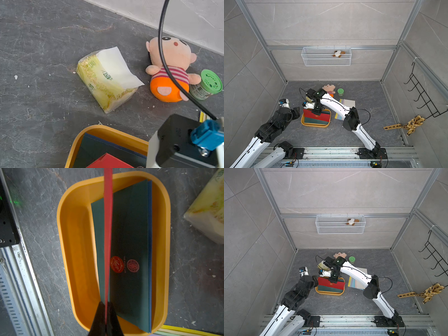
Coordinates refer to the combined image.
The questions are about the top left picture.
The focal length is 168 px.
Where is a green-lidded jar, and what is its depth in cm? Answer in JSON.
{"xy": [210, 82], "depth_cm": 45.1}
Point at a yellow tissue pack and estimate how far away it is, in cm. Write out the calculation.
Pixel: (105, 80)
Opposite edges: (91, 52), (126, 100)
Span in pixels = √((126 − 91)² + (100 − 52)²) = 59 px
Physical span ≈ 13.0 cm
Depth = focal length × physical span ÷ span in pixels = 168 × 13.0 ÷ 59 = 37.0 cm
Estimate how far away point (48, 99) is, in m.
0.359
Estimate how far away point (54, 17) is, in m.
0.474
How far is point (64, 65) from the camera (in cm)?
40.8
